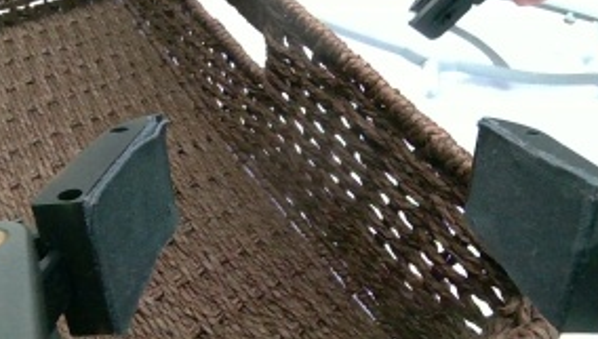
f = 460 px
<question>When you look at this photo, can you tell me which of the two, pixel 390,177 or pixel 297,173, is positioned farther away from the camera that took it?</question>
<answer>pixel 297,173</answer>
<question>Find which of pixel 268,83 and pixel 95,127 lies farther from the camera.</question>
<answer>pixel 95,127</answer>
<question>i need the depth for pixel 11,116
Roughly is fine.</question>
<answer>~28 centimetres</answer>
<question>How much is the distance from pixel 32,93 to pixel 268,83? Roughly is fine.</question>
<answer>~17 centimetres</answer>
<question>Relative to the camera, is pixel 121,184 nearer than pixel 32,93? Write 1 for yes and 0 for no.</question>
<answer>1</answer>
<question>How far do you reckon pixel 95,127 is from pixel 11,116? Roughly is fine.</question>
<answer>~5 centimetres</answer>
